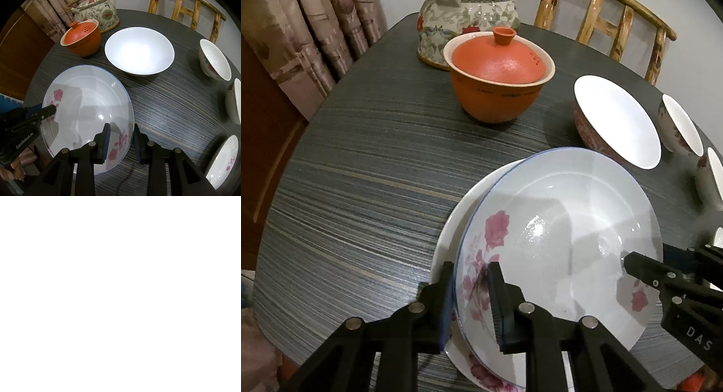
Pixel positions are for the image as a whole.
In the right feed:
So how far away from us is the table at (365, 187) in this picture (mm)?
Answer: 158 mm
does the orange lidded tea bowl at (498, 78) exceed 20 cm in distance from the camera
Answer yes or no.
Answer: no
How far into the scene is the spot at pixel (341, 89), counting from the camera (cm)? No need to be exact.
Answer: 20 cm
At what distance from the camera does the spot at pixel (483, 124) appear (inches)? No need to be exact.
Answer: 8 in
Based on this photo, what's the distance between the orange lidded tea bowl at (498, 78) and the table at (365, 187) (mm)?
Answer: 136 mm
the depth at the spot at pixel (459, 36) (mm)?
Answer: 142 mm
